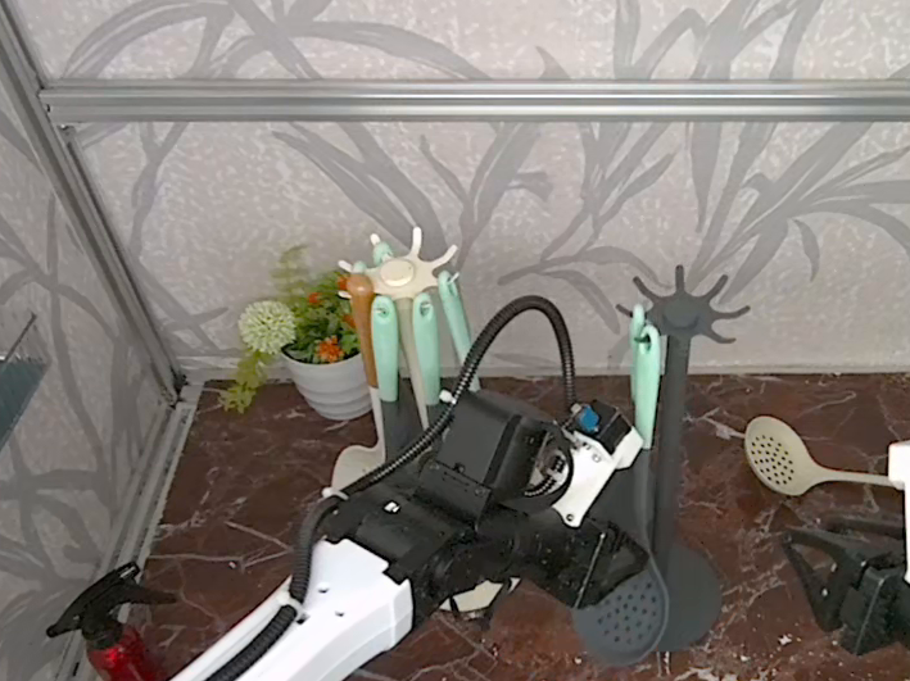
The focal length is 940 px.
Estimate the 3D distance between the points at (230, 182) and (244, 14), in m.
0.194
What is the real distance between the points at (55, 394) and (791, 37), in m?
0.860
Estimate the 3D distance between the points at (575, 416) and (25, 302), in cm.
65.3
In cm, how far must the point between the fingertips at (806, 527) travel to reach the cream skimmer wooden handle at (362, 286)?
38.3
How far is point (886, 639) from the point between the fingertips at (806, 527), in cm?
10.3
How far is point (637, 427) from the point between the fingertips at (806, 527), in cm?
14.8
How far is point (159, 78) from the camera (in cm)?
95.6
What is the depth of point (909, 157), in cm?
103.5
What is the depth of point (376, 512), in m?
0.575
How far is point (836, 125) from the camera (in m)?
1.015
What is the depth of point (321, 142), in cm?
101.4
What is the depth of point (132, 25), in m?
0.915
